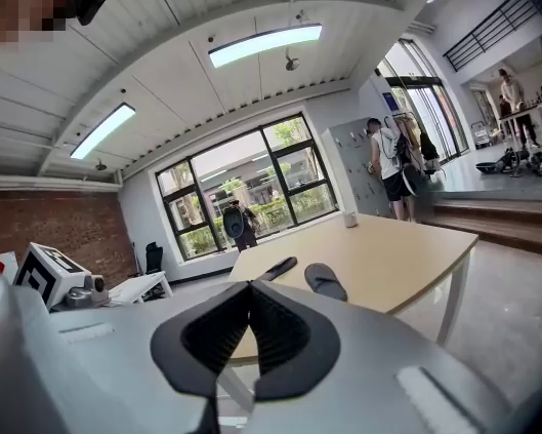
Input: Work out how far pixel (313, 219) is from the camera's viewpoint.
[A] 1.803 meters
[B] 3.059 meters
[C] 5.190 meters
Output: B
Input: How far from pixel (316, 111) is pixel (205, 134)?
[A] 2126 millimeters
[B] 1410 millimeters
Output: A
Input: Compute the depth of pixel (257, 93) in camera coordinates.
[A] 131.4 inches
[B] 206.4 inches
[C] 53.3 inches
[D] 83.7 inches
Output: D
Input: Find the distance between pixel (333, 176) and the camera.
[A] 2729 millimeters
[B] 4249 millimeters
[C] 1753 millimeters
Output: A
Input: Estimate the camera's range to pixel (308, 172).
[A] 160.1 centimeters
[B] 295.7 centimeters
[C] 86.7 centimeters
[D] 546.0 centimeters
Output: B
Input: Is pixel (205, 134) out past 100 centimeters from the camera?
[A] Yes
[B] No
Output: A
